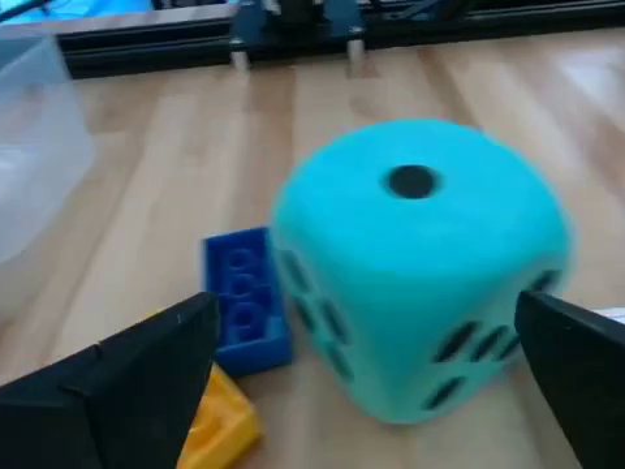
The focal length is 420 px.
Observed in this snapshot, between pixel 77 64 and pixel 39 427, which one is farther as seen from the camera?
pixel 77 64

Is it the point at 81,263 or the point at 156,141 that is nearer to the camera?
the point at 81,263

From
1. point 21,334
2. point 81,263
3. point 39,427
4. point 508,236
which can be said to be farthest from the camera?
point 81,263

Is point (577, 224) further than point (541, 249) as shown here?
Yes

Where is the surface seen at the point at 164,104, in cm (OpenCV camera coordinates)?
(-12.4, -10.9, 36.3)

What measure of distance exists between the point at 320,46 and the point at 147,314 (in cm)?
28.7

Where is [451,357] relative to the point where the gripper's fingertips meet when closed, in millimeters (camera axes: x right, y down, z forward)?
(25, 17, 14)

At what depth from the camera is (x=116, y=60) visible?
410 mm

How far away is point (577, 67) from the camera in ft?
1.107

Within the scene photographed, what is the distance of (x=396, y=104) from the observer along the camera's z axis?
323 mm

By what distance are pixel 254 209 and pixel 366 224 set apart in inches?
5.65

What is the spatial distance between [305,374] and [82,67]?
39.2 cm

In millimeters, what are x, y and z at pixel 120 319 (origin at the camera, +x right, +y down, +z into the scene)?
(-92, 41, 208)

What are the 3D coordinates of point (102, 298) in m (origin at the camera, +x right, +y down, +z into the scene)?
(-0.106, 0.033, 0.218)

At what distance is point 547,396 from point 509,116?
0.252 metres

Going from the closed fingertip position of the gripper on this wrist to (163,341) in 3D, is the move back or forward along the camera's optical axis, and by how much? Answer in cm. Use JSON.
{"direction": "back", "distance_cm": 3.0}

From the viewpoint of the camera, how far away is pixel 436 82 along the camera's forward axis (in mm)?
342

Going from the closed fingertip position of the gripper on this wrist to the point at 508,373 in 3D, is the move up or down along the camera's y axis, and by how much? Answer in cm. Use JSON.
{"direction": "down", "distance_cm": 3.6}

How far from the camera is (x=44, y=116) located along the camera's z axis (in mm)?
260

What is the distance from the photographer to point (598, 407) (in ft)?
0.247

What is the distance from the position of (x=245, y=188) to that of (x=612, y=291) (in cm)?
20.6

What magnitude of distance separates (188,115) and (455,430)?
0.979 feet

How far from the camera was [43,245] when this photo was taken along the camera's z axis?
25.3 centimetres

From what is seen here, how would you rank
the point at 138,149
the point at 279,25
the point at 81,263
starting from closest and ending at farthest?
the point at 81,263 < the point at 138,149 < the point at 279,25

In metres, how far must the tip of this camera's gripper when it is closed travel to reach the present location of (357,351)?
0.024

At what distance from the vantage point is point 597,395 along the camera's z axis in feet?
0.248

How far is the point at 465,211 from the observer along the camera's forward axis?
0.119m
